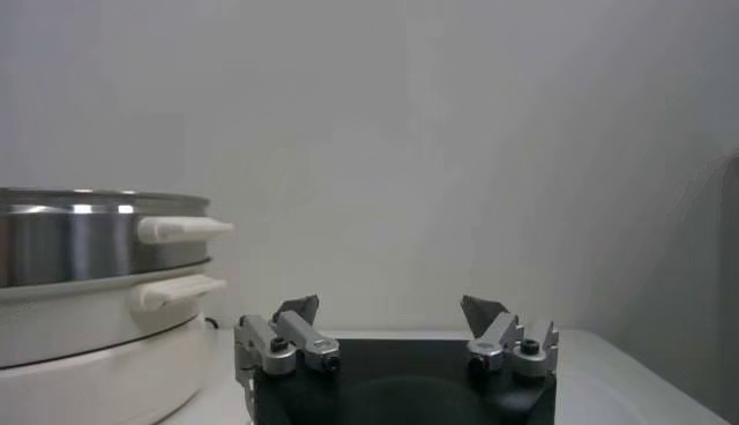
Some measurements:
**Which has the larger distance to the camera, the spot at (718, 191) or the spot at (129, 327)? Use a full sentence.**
Between the spot at (718, 191) and the spot at (129, 327), the greater distance from the camera belongs to the spot at (718, 191).

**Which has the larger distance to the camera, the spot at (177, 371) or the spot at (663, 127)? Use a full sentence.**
Between the spot at (177, 371) and the spot at (663, 127), the greater distance from the camera belongs to the spot at (663, 127).

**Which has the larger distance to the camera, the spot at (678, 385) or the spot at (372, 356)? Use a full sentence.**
Between the spot at (678, 385) and the spot at (372, 356), the greater distance from the camera belongs to the spot at (678, 385).

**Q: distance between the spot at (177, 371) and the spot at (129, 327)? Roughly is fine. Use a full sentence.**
The real-world distance between the spot at (177, 371) and the spot at (129, 327) is approximately 7cm.

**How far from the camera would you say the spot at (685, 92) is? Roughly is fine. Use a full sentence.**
The spot at (685, 92) sits 63cm from the camera.

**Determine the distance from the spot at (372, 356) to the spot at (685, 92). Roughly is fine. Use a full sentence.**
The spot at (685, 92) lies at a distance from the spot at (372, 356) of about 76cm.

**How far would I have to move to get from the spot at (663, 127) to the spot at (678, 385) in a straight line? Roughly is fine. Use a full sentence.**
The straight-line distance between the spot at (663, 127) and the spot at (678, 385) is 45cm.

